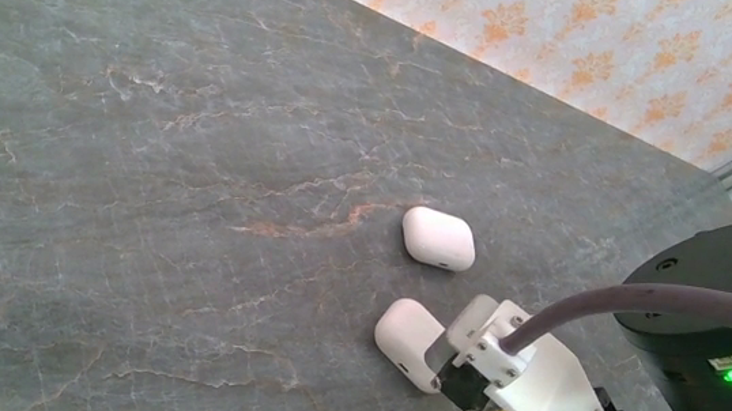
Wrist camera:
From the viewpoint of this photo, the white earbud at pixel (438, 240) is 0.39 m away.
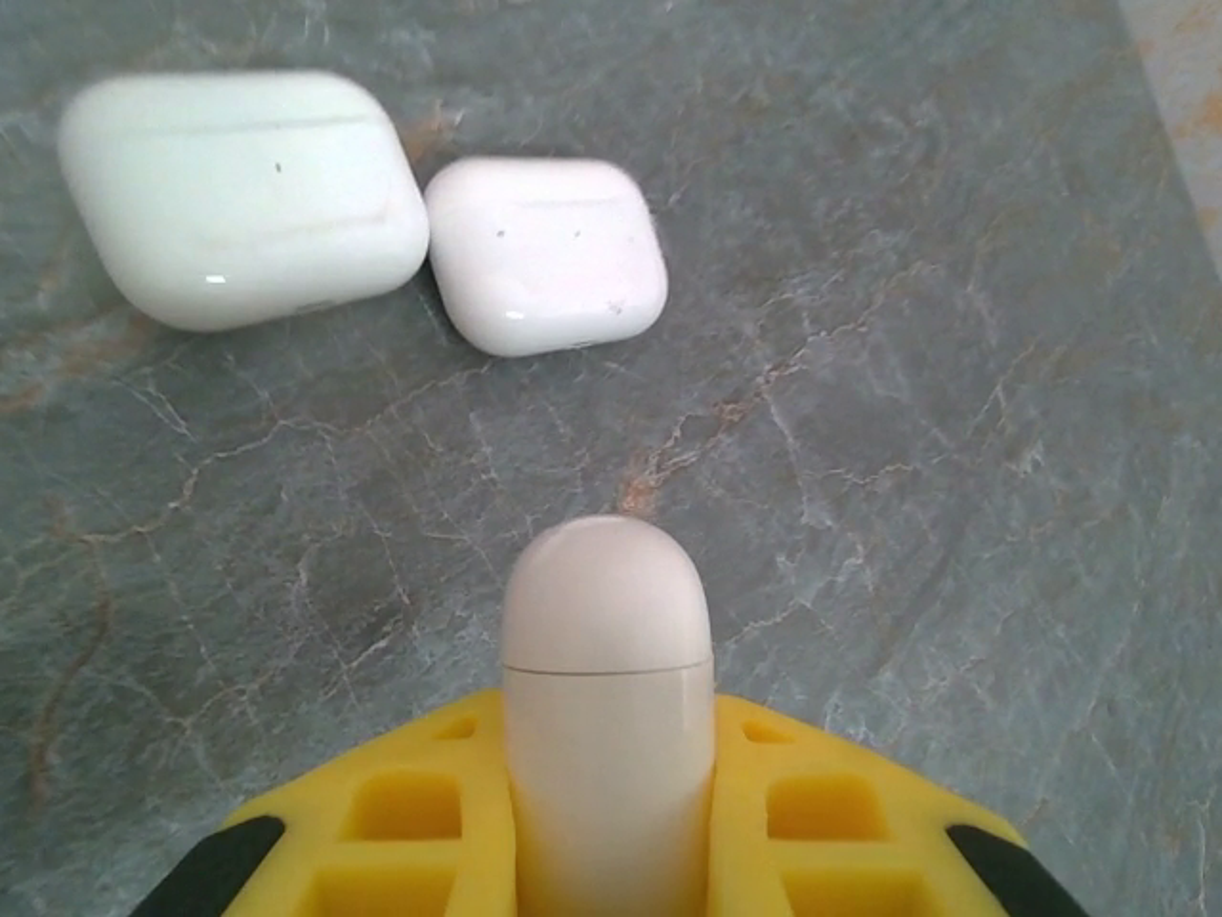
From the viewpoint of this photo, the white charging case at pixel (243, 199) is 0.13 m away.
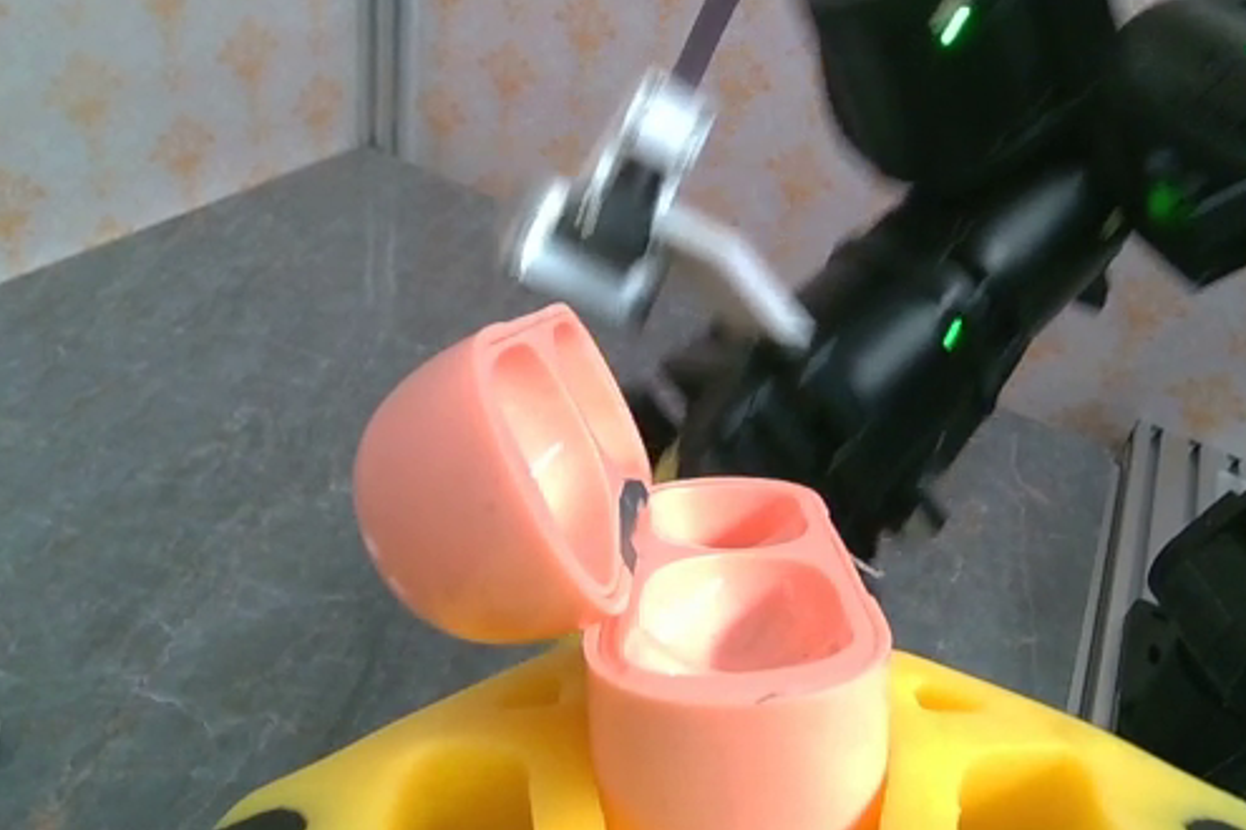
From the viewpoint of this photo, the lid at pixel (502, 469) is 0.06 m away.
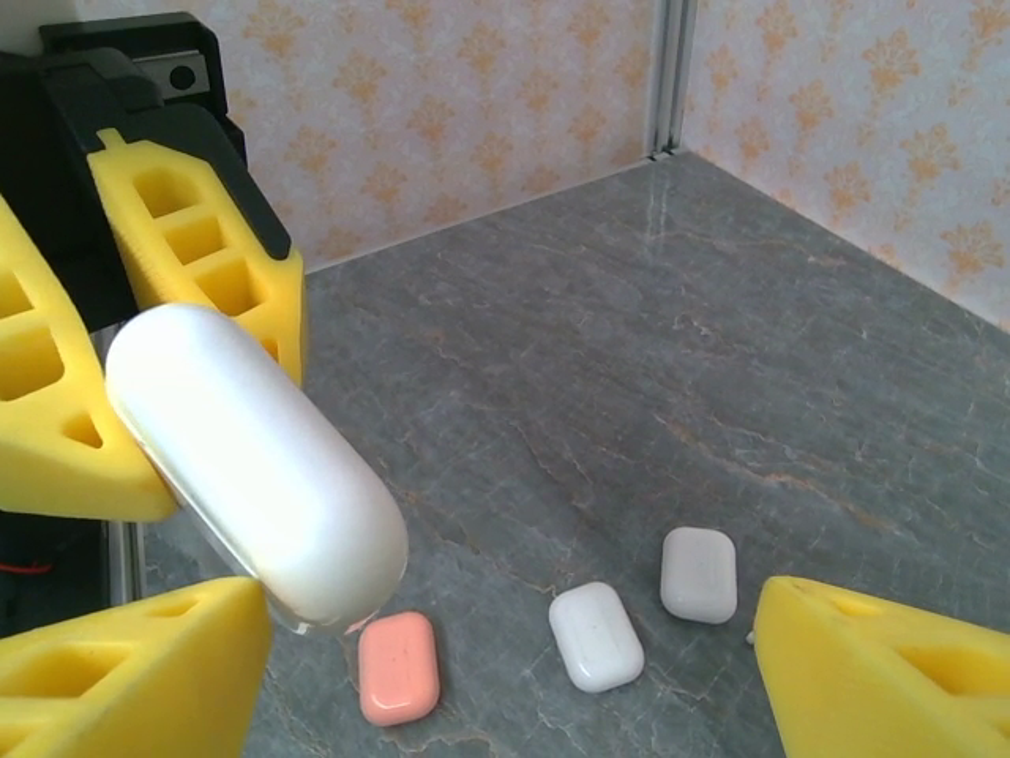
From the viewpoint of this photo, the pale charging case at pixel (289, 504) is 0.09 m away.
